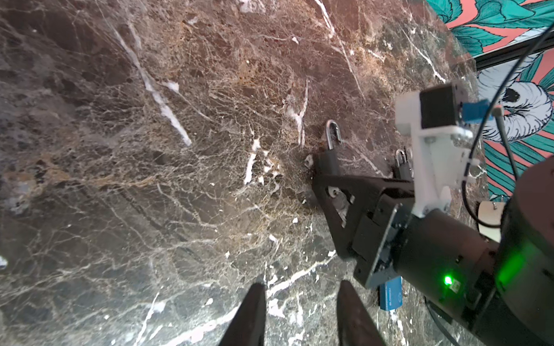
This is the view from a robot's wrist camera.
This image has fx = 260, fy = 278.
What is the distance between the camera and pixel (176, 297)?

19.4 centimetres

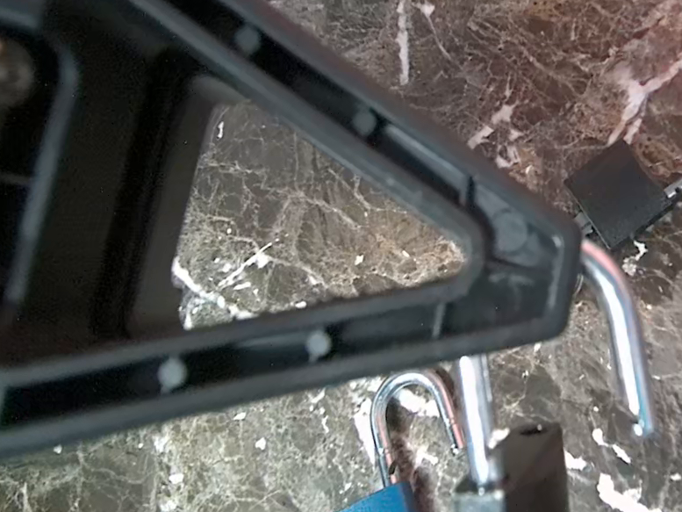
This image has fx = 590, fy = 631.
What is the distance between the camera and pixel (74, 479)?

31.6 centimetres

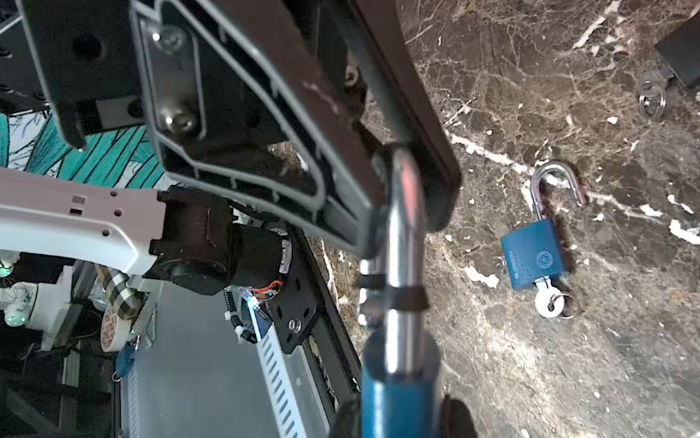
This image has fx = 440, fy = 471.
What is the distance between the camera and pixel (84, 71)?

11.6 centimetres

